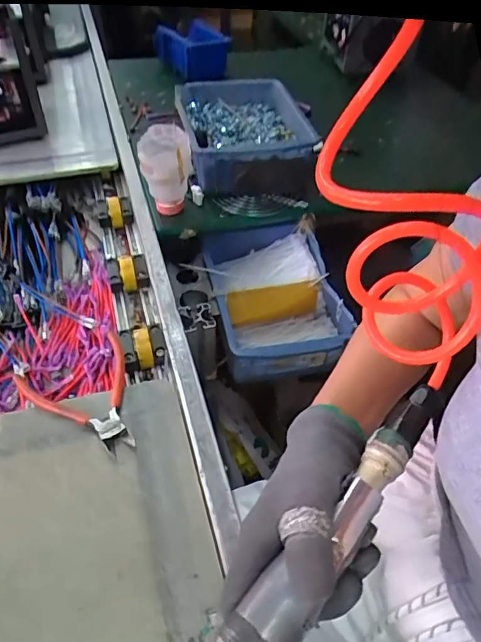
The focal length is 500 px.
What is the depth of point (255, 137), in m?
0.753
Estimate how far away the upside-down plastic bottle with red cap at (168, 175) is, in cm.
66.5
